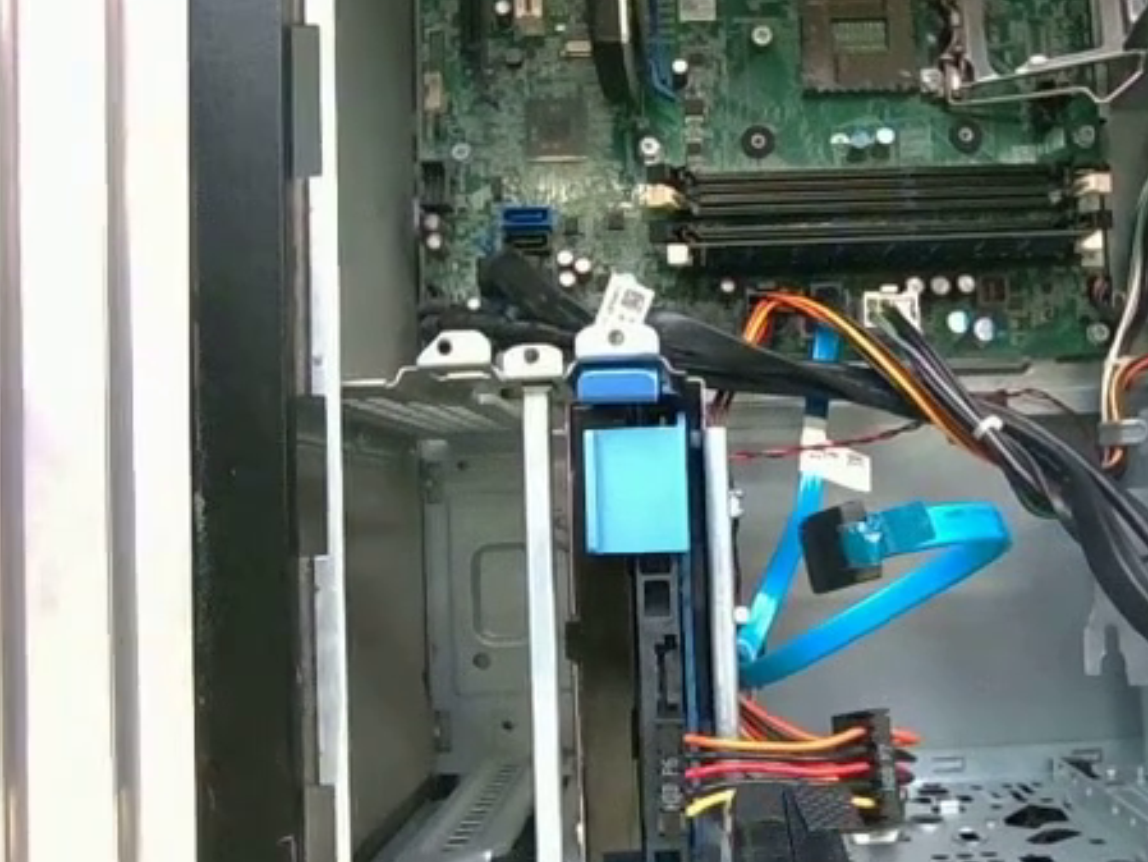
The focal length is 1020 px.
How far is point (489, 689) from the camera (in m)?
0.359
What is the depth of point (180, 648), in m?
0.363
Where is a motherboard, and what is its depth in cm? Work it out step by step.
Position in the image: (717, 39)
Opposite edges: (420, 90), (1095, 90)
Apparent span = 1095 - 420 = 675 px
Physical span ≈ 23.3 cm
Depth = focal length * physical span / apparent span = 1020 * 23.3 / 675 = 35.2 cm
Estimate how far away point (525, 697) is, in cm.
36.0
